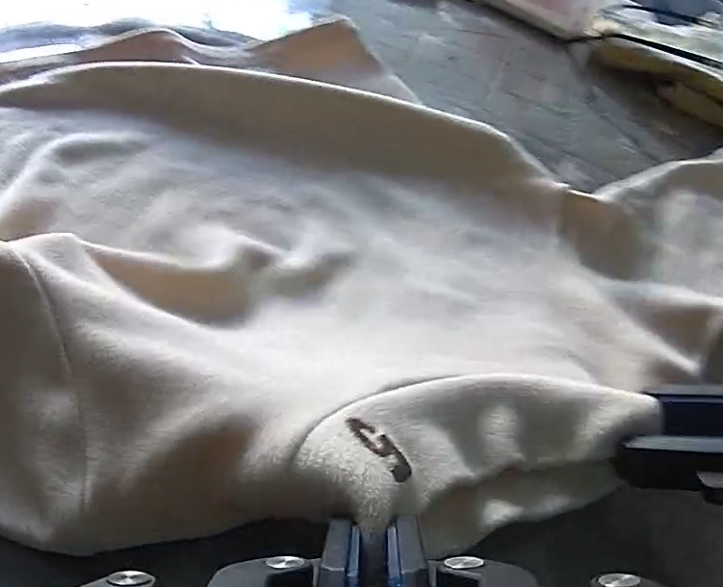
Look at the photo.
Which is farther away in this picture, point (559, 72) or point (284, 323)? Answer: Point (559, 72) is the more distant one.
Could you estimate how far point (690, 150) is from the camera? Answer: The camera is 48.1 cm from point (690, 150).
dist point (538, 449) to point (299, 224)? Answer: Somewhere around 14.2 cm.
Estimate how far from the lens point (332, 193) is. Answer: 31.3 cm from the camera.
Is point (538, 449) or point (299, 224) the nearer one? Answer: Point (538, 449) is in front.
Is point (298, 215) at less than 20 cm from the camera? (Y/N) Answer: N
